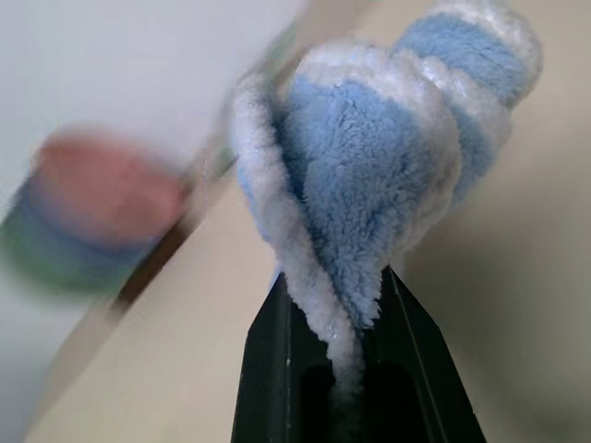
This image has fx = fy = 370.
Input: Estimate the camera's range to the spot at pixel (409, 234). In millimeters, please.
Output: Estimated at 69 millimeters.
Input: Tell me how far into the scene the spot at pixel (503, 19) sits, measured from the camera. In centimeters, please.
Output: 8.9 centimeters or so.
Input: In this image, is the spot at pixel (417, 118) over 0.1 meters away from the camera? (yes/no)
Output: No.
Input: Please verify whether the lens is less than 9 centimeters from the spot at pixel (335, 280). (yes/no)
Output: Yes.
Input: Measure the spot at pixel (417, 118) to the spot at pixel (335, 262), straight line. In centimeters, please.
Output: I get 3.2 centimeters.
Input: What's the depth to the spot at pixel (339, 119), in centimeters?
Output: Looks like 7.1 centimeters.
